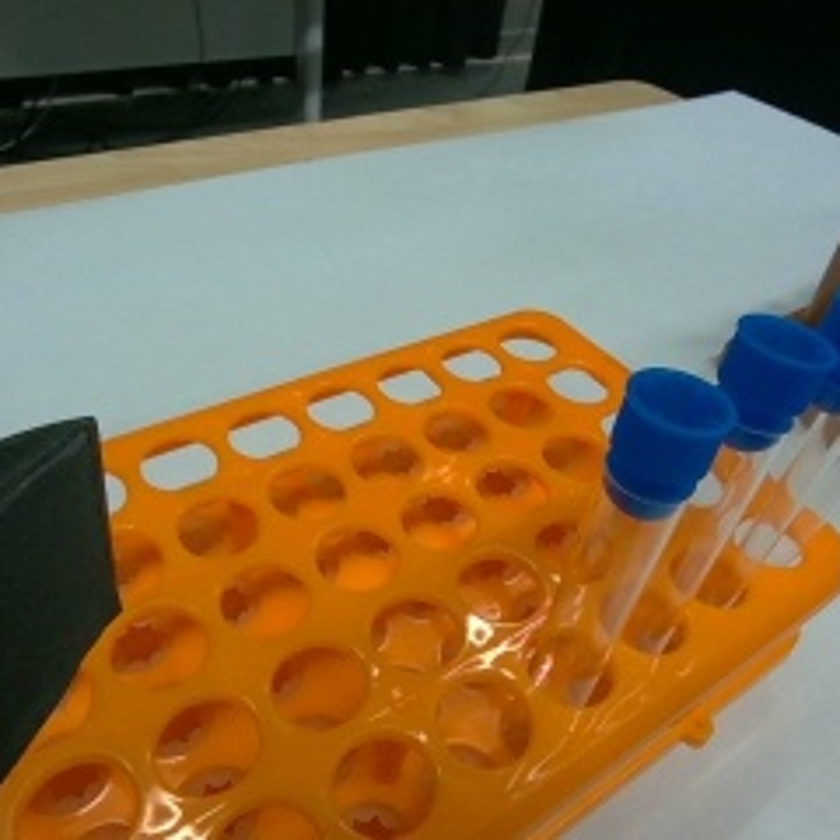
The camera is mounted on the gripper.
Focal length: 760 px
Estimate the distance that separates the orange rack at pixel x=306, y=701 and the blue cap at pixel x=677, y=414. Measure in centimetres. Roughly is fine.

In the real scene, the orange rack at pixel x=306, y=701 and the blue cap at pixel x=677, y=414 are separated by 9 cm, point to point.

real length of the blue cap at pixel x=677, y=414? Measure in centimetres. Roughly is fine.

At its longest, the blue cap at pixel x=677, y=414 measures roughly 2 cm.

narrower than 3.2 cm, the blue cap at pixel x=677, y=414? Reply YES or NO.

YES

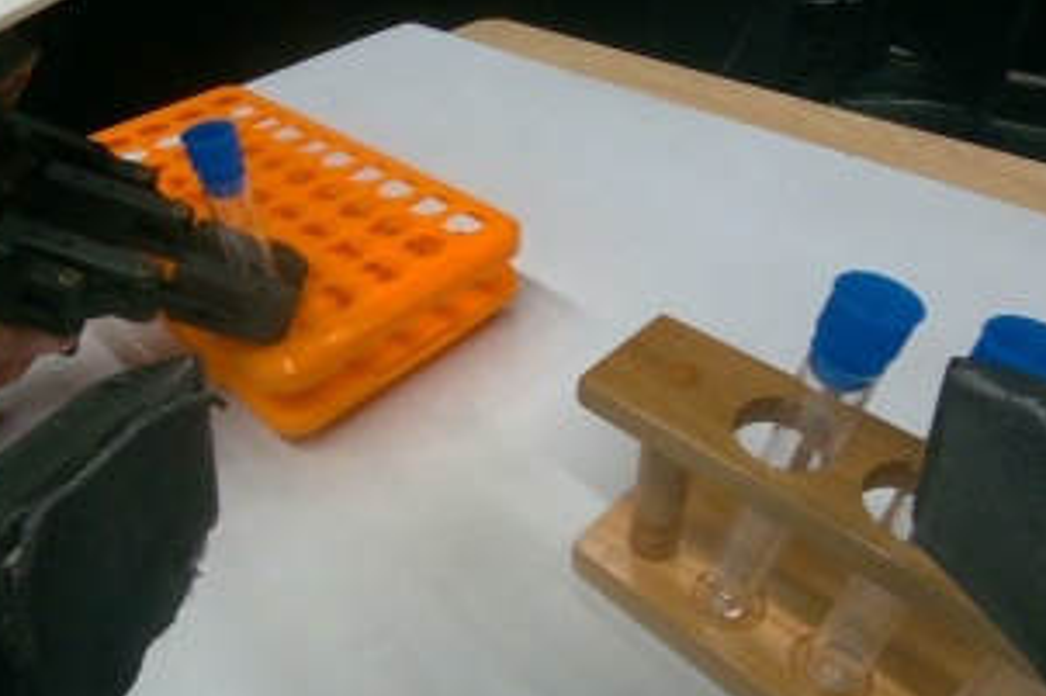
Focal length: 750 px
Estimate the distance that separates the blue cap at pixel x=874, y=313 and the orange rack at pixel x=410, y=251. Measure in centimetres. Roughly is fine.

In the real scene, the blue cap at pixel x=874, y=313 and the orange rack at pixel x=410, y=251 are separated by 20 cm, point to point.

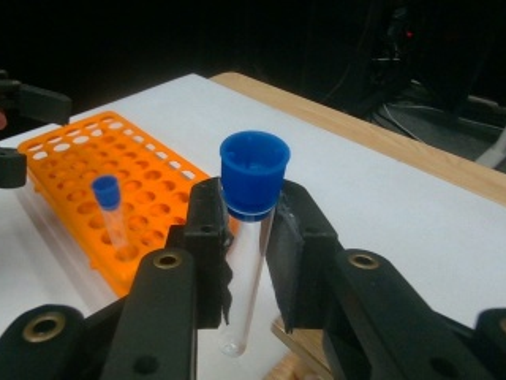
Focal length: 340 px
Estimate the distance that separates the orange rack at pixel x=98, y=146 and the blue cap at pixel x=255, y=152. Measure in centimetres. Roughly is fine.

In the real scene, the orange rack at pixel x=98, y=146 and the blue cap at pixel x=255, y=152 are separated by 33 cm, point to point.

